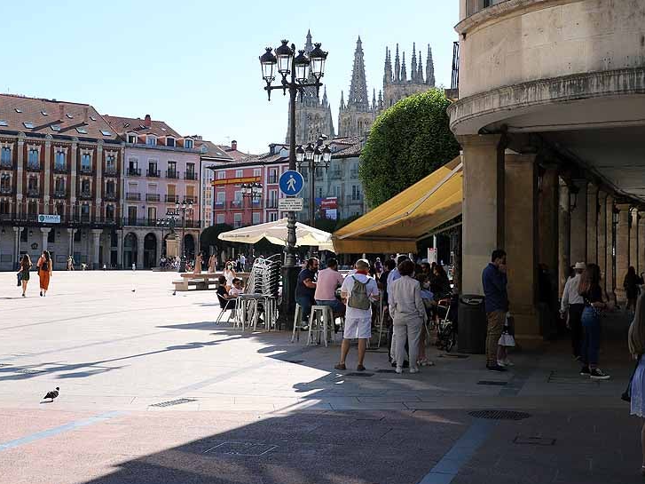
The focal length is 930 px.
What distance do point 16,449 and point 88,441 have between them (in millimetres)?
671

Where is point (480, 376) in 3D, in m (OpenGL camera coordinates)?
(2.24, -1.92, -13.45)

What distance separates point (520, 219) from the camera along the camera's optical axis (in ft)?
63.3

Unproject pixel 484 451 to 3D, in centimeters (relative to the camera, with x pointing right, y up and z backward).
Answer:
(140, -180, -816)

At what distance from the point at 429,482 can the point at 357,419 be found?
281 centimetres

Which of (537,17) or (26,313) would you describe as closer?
(537,17)

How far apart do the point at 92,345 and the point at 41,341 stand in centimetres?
131

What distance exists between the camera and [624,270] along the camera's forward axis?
35.0 meters

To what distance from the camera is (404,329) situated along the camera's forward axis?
45.3 ft

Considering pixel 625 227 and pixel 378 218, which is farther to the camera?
pixel 625 227

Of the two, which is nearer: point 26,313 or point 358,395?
point 358,395

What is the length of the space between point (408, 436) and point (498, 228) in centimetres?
833

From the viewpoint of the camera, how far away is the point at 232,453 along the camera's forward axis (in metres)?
7.93

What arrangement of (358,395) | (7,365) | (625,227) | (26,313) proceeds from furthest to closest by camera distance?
(625,227), (26,313), (7,365), (358,395)

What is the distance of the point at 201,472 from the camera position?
7176 millimetres

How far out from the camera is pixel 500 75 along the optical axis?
45.1ft

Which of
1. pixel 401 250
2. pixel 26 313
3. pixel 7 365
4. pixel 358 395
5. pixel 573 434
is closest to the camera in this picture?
pixel 573 434

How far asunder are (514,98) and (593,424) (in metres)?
5.35

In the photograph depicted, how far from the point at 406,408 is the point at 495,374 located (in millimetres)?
3564

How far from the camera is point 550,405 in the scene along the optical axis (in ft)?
35.6

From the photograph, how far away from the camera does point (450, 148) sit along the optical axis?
2127 inches

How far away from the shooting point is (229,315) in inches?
991

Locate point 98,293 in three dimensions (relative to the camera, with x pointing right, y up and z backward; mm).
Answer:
(-9936, -2289, -41168)
